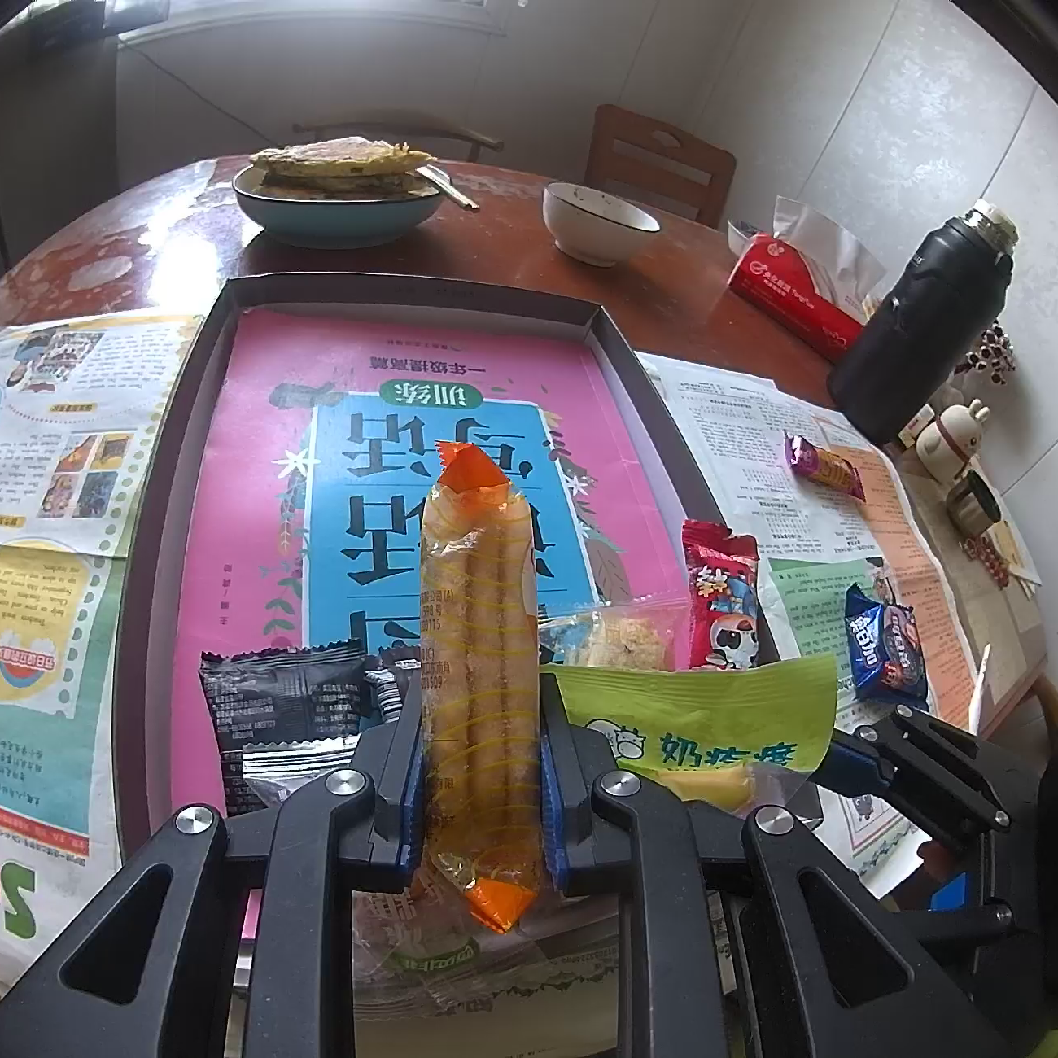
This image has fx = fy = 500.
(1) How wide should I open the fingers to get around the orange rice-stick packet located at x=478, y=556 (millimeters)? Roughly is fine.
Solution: 22 millimetres
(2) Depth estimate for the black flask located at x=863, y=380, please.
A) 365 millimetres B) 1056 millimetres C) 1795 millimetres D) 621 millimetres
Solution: A)
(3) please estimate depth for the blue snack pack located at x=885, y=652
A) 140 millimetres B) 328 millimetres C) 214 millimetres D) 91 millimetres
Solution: C)
